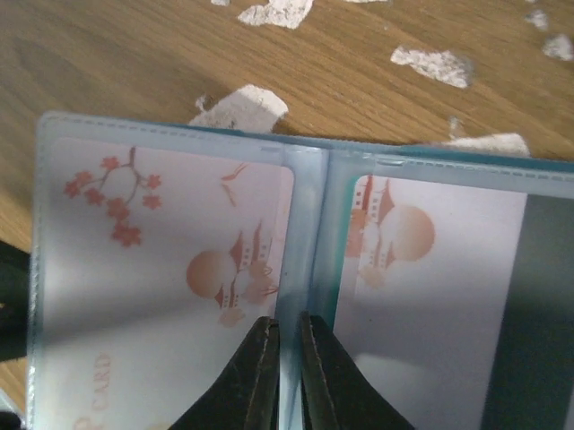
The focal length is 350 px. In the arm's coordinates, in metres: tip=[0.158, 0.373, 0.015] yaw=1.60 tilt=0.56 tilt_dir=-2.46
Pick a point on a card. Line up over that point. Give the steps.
Card: at (431, 248)
Going straight down, the gripper lands at: (290, 336)
Offset right in the picture ≈ 0.036 m
Offset up in the picture ≈ 0.025 m
Picture right, in the arm's axes = (cos(yaw), sin(yaw)) = (cos(1.60), sin(1.60)) = (-0.029, 1.000)
Picture up, in the arm's axes = (-sin(yaw), cos(yaw)) = (-1.000, -0.029)
Move = offset right × picture right + offset up × picture up = 0.036 × (-0.029, 1.000) + 0.025 × (-1.000, -0.029) = (-0.026, 0.035) m
Goal = tip + move = (0.158, 0.373) + (-0.026, 0.035) = (0.132, 0.408) m
Length of the move = √((-0.026)² + 0.035²) = 0.044 m
Already lined up (within 0.02 m)? 0.044 ≥ 0.02, so no
